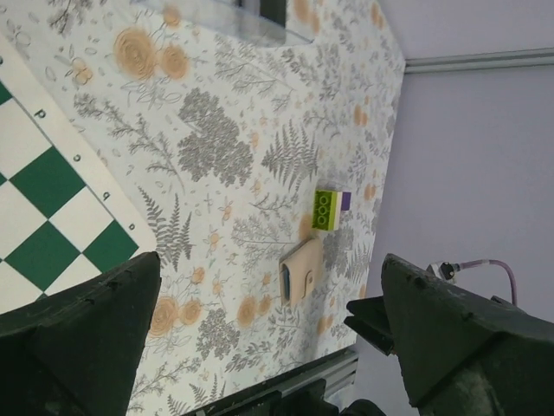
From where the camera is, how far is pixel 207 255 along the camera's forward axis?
40.5 centimetres

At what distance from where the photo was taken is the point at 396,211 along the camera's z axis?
925mm

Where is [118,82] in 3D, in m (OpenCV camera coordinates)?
(-0.125, -0.098, 0.291)

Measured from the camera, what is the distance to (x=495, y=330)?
7.2cm

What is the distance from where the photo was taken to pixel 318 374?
713mm

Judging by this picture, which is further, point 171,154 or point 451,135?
point 451,135

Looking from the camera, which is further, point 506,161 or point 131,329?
point 506,161

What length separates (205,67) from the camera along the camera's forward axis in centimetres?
36.9

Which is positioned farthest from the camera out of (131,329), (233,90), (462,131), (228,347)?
(462,131)

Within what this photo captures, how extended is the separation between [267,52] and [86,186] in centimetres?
27.7

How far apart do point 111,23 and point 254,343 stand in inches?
16.05

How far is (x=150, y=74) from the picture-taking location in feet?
1.034

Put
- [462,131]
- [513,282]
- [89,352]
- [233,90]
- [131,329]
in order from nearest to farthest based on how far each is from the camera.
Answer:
[89,352]
[131,329]
[233,90]
[513,282]
[462,131]

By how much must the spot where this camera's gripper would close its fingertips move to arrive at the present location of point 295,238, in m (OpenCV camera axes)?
(0.032, 0.027, 0.420)

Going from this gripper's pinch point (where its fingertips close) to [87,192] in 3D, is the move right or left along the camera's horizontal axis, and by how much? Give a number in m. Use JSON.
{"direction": "left", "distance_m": 0.139}

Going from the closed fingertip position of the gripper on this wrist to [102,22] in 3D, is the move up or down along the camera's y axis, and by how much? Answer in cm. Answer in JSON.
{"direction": "up", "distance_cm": 15.8}

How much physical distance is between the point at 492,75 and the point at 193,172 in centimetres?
80.1

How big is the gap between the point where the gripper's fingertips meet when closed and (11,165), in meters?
0.193

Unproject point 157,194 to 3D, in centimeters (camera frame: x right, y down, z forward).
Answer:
(-10.9, -1.2, 33.8)

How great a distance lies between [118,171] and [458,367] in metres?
0.284

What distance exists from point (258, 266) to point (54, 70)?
0.322 meters

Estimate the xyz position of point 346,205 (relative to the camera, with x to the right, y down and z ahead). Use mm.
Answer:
(120, -4, 643)

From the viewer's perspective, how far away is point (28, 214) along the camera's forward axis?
24.6 cm

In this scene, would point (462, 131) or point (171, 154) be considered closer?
point (171, 154)

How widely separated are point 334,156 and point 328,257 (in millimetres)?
184

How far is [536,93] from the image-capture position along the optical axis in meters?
0.808

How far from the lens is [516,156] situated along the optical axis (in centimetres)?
81.0
